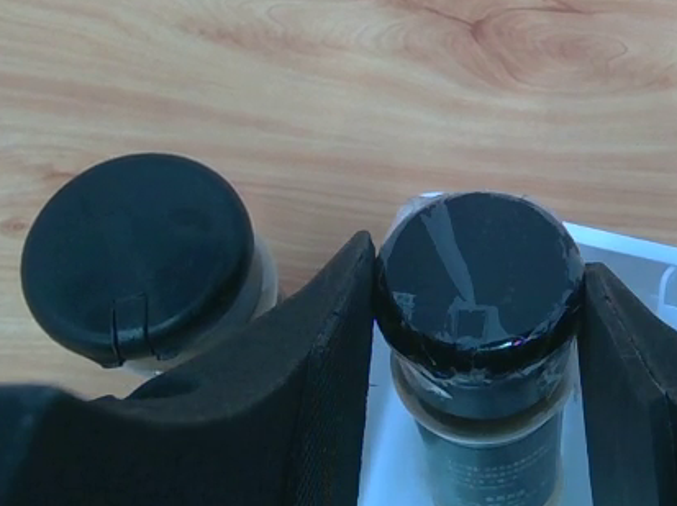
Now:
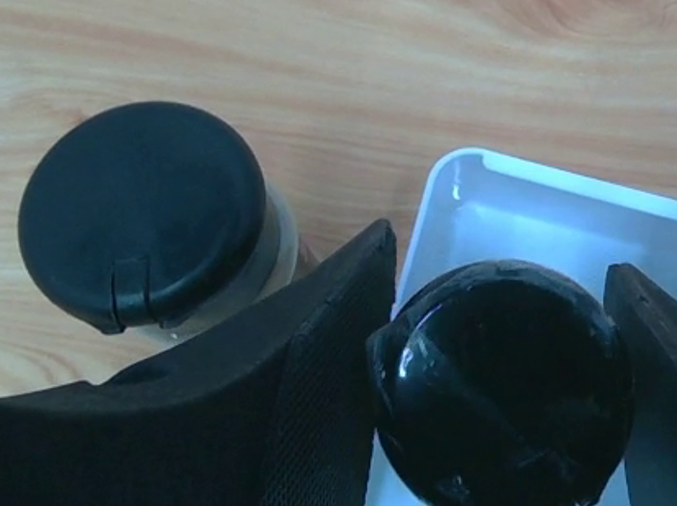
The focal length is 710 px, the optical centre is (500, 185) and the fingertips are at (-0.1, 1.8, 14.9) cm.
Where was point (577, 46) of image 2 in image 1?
[529, 97]
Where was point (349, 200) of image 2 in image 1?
[318, 246]
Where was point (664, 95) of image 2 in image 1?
[610, 141]
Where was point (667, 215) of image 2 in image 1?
[617, 249]
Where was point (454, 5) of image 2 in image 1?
[413, 61]
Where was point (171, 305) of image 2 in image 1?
[168, 338]
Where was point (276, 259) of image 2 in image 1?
[259, 295]
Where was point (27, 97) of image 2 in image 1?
out of view
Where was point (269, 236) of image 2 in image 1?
[255, 274]
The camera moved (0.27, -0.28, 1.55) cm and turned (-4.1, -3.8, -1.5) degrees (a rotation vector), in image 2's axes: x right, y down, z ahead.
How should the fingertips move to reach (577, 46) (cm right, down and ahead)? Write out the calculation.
Same point in image 1: (529, 97)
Lens distortion: small
Corrected for the turn = (529, 97) rotated by (4.1, 3.8, 1.5) degrees = (580, 46)
Disparity in x = 580 − 577 = 3 px, too small to triangulate
Depth ≈ 25.5 cm
Right of the camera = (x − centre x) × depth ÷ focal length = (577 − 500) × 25.5 ÷ 710 = 2.8 cm
Down from the camera = (y − centre y) × depth ÷ focal length = (46 − 185) × 25.5 ÷ 710 = -5.0 cm
Offset = (right, down, depth) − fingertips = (2.8, -5.0, 25.5) − (-0.1, 1.8, 14.9) = (2.9, -6.8, 10.6) cm
Between the fingers? no
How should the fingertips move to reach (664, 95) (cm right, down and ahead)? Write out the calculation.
Same point in image 1: (610, 141)
Lens distortion: small
Corrected for the turn = (610, 141) rotated by (4.1, 3.8, 1.5) degrees = (662, 92)
Disparity in y = 92 − 95 = -3 px, too small to triangulate
Depth ≈ 25.1 cm
Right of the camera = (x − centre x) × depth ÷ focal length = (664 − 500) × 25.1 ÷ 710 = 5.8 cm
Down from the camera = (y − centre y) × depth ÷ focal length = (95 − 185) × 25.1 ÷ 710 = -3.2 cm
Offset = (right, down, depth) − fingertips = (5.8, -3.2, 25.1) − (-0.1, 1.8, 14.9) = (5.9, -5.0, 10.2) cm
Between the fingers? no
